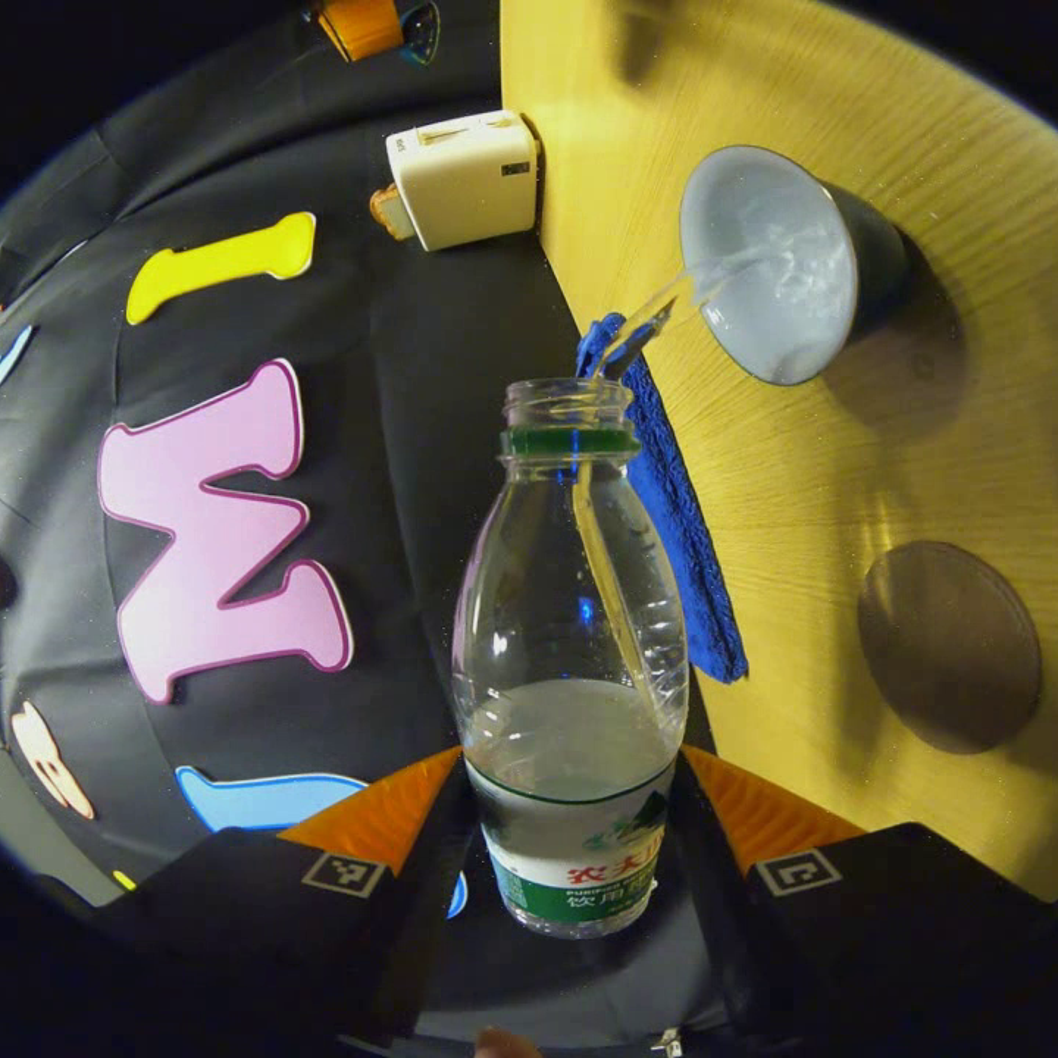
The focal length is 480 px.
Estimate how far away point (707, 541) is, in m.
0.353
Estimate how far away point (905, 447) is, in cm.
13.3
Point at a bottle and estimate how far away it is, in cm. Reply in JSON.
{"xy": [567, 619], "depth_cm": 9.6}
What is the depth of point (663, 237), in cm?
24.5
